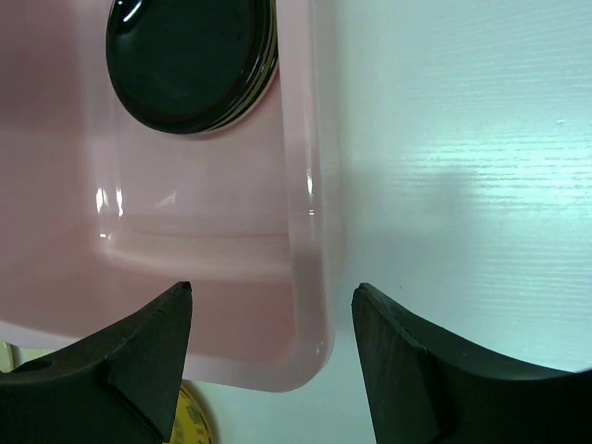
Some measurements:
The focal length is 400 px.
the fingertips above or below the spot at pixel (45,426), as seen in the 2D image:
above
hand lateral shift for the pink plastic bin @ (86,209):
191 millimetres to the left
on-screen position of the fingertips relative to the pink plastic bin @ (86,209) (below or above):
below
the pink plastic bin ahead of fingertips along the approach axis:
200 millimetres
